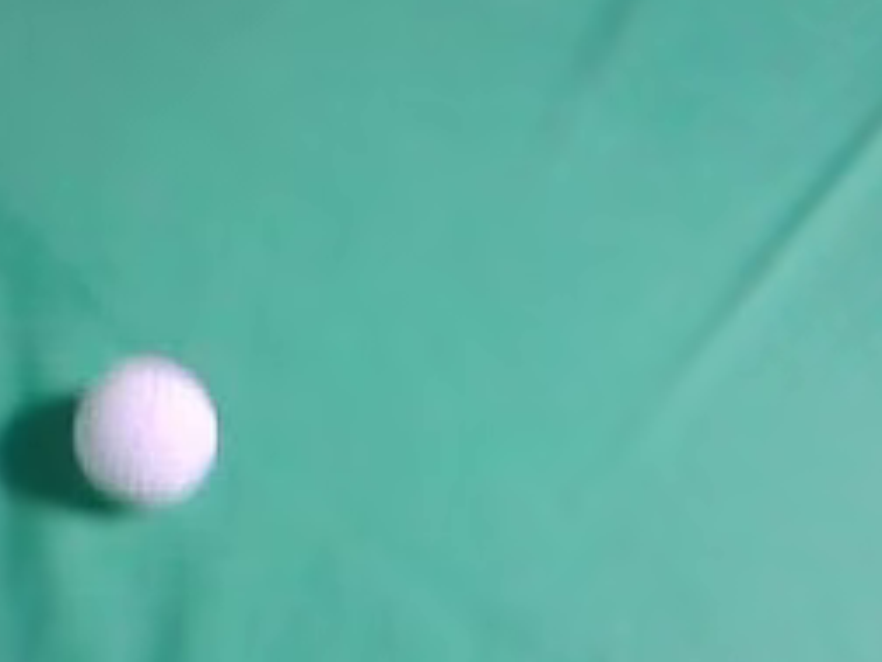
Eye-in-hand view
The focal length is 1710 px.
1. Teleop here, how wide is the ball at 141,418 so I can set the jaws?
1. 6.7cm
2. 2.3cm
3. 3.9cm
3. 3.9cm
2. Need depth of the ball at 141,418 from the camera.
1. 47.3cm
2. 13.9cm
3. 31.5cm
4. 21.0cm
1. 47.3cm
